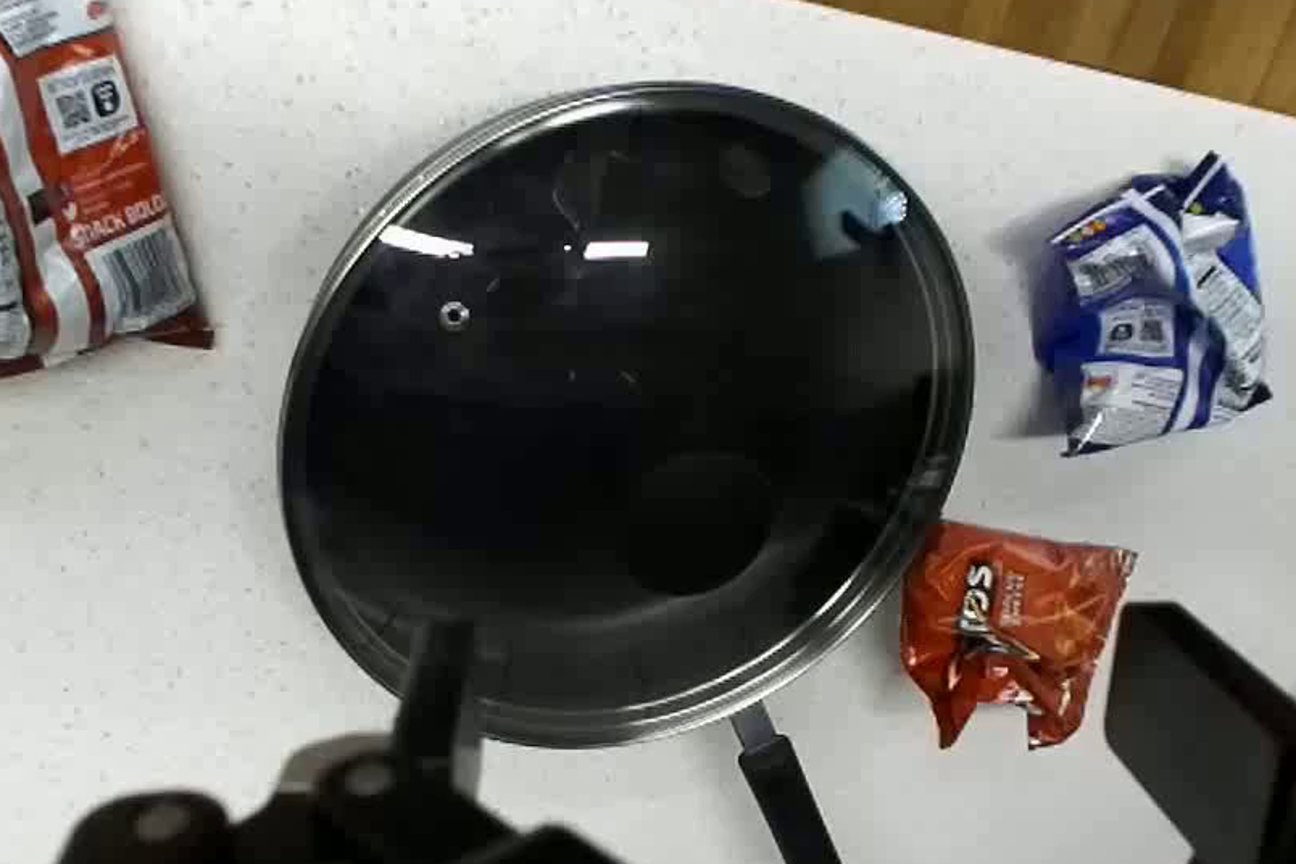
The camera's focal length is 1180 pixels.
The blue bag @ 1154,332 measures 96 mm across.
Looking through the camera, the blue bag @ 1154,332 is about 529 mm away.
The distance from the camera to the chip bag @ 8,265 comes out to 354 mm.
